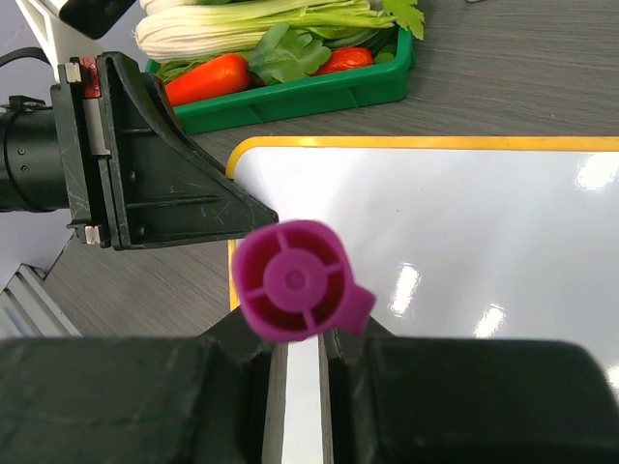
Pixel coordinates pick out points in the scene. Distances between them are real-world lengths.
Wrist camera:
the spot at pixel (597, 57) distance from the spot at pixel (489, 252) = 284 millimetres.
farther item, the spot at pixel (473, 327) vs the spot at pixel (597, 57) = The spot at pixel (597, 57).
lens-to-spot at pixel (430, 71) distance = 396 millimetres.
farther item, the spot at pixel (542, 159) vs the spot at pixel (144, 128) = The spot at pixel (144, 128).
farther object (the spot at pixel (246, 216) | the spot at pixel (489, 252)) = The spot at pixel (246, 216).
